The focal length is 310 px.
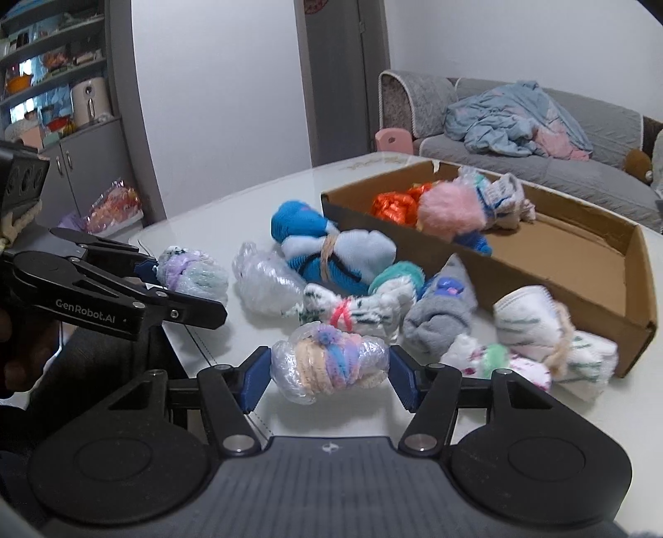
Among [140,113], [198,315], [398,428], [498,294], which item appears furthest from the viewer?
[140,113]

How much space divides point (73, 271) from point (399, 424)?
0.20 meters

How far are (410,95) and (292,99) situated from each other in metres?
0.59

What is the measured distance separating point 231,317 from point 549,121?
1.67 m

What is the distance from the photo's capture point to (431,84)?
4.266ft

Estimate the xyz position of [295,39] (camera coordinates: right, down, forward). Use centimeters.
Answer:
(-16.6, -124.2, 121.1)

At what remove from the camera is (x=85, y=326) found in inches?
4.51

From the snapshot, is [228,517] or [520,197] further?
[520,197]

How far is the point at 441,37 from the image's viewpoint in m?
1.42

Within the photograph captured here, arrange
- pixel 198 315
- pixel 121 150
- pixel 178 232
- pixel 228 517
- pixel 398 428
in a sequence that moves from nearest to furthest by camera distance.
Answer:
pixel 228 517 < pixel 398 428 < pixel 198 315 < pixel 178 232 < pixel 121 150

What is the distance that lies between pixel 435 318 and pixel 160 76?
4.346 ft

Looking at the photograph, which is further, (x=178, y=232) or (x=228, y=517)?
(x=178, y=232)

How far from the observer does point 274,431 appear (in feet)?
0.51

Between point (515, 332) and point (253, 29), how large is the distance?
5.151 feet

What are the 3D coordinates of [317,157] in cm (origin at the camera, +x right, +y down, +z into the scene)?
(-6.1, -70.3, 163.1)

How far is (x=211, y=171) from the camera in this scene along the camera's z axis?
1.24 metres

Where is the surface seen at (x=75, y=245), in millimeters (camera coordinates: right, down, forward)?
(-180, -26, 164)

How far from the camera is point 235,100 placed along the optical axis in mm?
1169

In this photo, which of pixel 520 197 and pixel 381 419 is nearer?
pixel 381 419

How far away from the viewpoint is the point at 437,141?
4.184 feet

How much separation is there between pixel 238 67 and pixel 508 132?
4.017 ft

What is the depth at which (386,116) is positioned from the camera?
4.426 ft

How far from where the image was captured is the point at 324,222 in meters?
0.28
